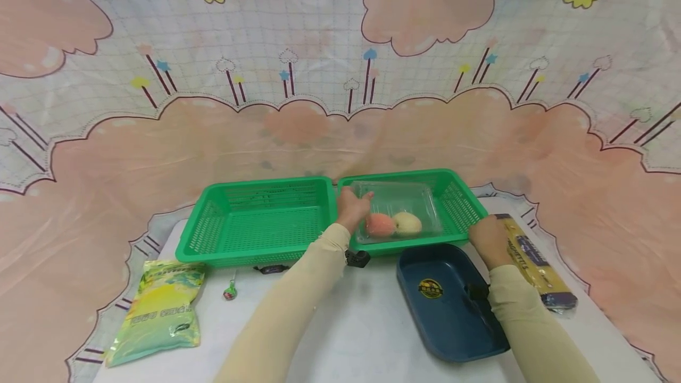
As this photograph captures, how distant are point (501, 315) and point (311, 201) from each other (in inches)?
20.98

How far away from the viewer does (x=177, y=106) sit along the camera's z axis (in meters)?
0.50

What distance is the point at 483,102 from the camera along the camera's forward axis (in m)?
0.57

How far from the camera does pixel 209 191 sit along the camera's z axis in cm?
67.7

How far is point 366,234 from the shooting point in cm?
55.8

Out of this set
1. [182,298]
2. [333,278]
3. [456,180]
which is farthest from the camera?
[456,180]

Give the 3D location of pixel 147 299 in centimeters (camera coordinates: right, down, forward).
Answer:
(-41.4, 24.7, 52.8)

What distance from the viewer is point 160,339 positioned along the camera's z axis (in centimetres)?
47.6

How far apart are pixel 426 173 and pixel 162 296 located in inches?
27.67

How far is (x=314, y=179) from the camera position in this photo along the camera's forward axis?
72.2cm

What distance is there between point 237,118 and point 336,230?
35.1cm

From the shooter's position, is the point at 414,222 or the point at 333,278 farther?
the point at 414,222

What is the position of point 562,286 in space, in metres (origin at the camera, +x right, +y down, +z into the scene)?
(0.459, 0.223, 0.545)

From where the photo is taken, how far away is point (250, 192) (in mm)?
728

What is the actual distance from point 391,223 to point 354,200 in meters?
0.15

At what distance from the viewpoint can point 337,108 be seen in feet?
1.82

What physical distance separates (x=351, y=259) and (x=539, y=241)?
54.8 cm

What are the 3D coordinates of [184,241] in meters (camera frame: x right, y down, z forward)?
(-0.359, 0.121, 0.560)

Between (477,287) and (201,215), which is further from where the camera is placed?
(201,215)

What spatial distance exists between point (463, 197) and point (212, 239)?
0.67 meters

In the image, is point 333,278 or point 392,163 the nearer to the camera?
point 333,278

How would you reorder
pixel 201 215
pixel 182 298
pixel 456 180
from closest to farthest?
pixel 182 298
pixel 201 215
pixel 456 180

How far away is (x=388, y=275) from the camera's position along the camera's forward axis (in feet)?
1.99
